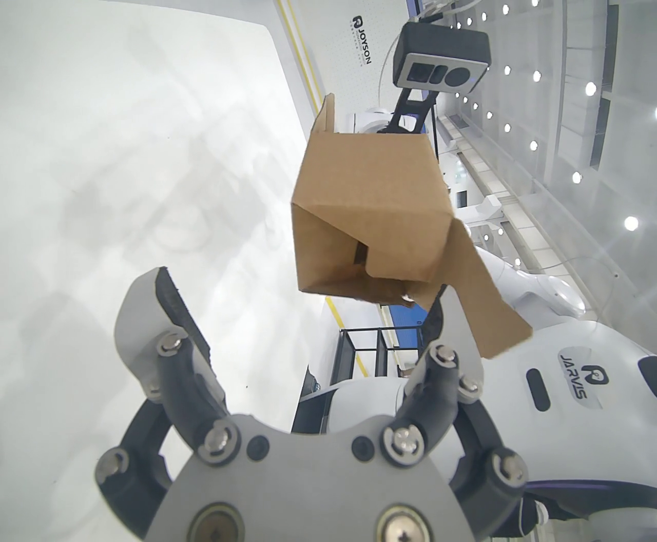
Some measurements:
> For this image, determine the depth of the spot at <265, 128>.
46 centimeters
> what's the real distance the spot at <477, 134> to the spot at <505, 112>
91 centimeters
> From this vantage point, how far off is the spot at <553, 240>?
440 centimeters
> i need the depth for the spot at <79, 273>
17 centimeters
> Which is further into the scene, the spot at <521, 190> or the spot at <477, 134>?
the spot at <477, 134>
